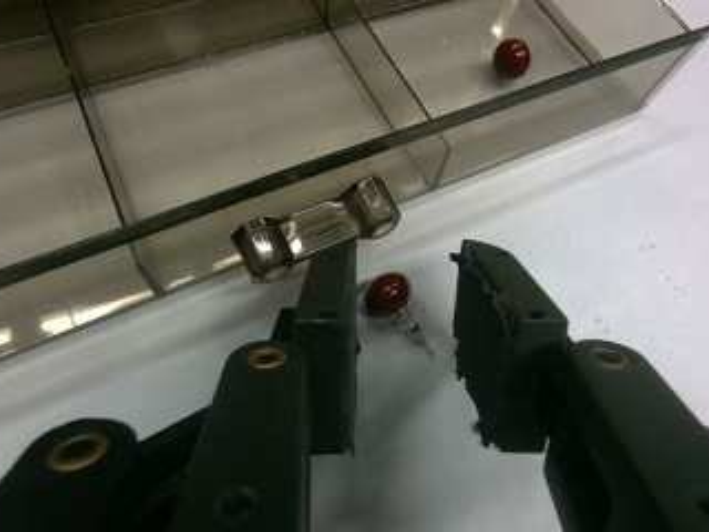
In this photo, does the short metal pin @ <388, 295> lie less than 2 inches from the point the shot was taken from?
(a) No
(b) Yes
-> a
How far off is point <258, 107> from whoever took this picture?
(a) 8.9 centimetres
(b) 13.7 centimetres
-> b
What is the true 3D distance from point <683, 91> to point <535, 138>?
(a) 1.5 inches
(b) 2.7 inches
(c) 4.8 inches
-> b
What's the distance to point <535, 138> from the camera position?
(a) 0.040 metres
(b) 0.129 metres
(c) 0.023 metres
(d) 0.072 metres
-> b
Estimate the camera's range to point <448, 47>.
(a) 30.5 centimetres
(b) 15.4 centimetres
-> b
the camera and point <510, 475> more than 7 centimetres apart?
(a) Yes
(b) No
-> a
